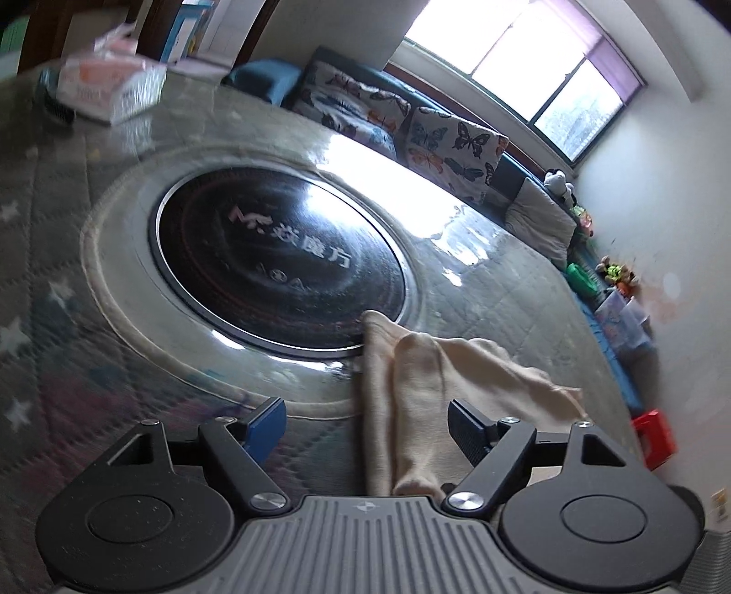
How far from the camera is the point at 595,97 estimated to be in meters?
2.10

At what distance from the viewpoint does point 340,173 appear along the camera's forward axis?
40.9 cm

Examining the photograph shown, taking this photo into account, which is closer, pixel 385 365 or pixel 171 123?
pixel 385 365

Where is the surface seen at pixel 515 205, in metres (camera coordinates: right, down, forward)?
(0.992, -0.787, 2.054)

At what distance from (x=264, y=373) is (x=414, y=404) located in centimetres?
9.0

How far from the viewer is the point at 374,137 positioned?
1.52 m

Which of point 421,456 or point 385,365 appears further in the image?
point 385,365

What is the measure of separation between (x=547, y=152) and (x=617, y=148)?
0.73 metres

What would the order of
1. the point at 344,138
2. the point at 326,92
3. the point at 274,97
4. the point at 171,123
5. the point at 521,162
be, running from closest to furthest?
the point at 171,123, the point at 344,138, the point at 274,97, the point at 326,92, the point at 521,162

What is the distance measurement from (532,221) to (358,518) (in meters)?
2.40

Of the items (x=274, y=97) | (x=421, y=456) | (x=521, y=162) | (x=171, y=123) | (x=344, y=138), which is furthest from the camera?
(x=521, y=162)

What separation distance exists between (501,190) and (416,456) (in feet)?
7.40

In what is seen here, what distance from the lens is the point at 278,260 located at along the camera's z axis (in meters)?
0.26

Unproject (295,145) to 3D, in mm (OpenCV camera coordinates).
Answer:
(-96, -235, 403)

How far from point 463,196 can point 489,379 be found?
188.2cm

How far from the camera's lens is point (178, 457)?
7.9cm

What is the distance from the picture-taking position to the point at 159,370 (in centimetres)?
15.2

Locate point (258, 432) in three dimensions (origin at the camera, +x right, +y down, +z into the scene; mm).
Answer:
(-36, 36, 104)

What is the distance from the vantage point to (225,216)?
253 mm

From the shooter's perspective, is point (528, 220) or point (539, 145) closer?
point (528, 220)

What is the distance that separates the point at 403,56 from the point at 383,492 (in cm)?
277.2

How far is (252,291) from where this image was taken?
0.732ft

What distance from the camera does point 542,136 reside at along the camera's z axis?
8.077ft
